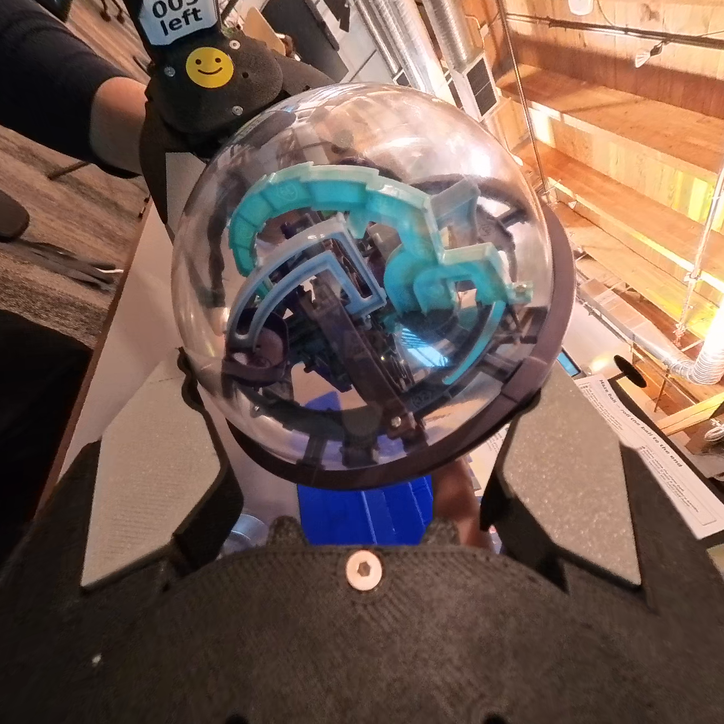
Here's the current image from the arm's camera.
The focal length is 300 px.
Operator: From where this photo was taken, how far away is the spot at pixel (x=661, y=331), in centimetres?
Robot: 448.9cm
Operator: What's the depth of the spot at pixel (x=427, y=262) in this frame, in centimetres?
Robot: 8.8cm
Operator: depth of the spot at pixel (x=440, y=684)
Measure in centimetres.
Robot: 3.9cm
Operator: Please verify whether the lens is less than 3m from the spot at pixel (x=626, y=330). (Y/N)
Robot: N
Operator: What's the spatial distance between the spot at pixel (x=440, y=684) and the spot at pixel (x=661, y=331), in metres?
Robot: 6.290m
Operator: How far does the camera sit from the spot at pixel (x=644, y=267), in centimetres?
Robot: 456.0cm
